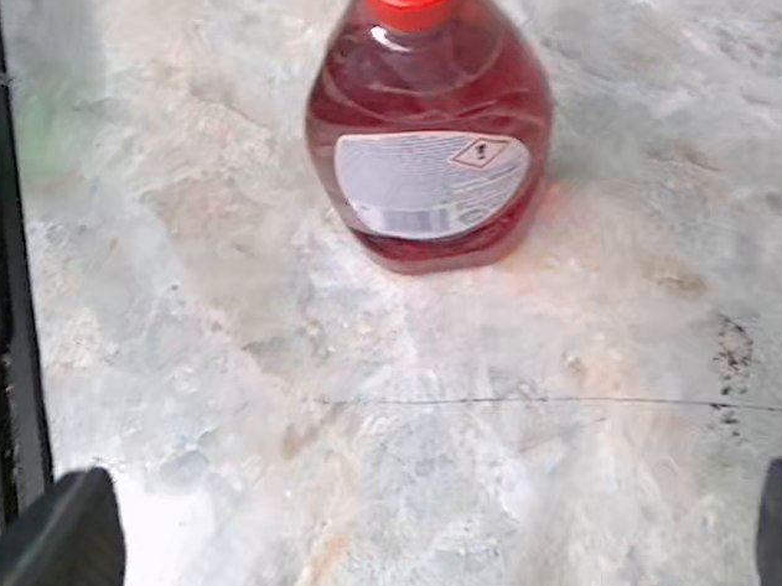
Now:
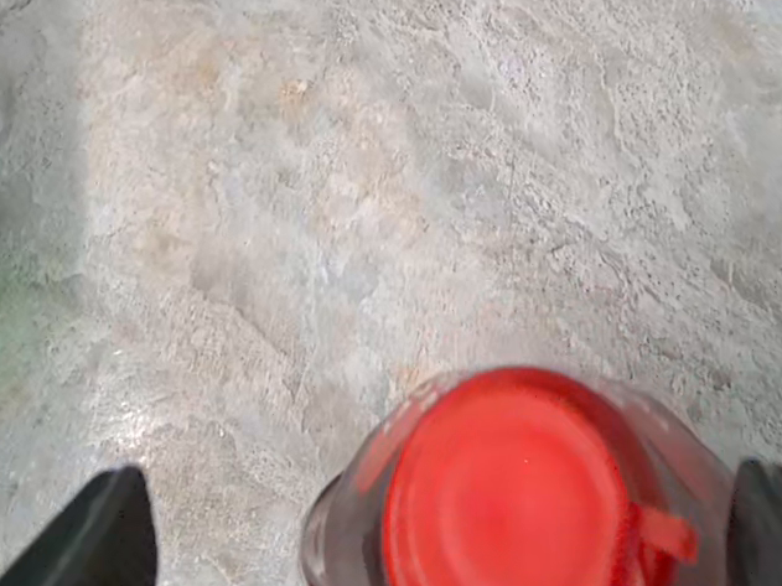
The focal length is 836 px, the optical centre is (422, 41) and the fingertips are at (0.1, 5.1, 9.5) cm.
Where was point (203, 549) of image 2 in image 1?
[222, 243]
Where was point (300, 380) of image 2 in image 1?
[276, 140]
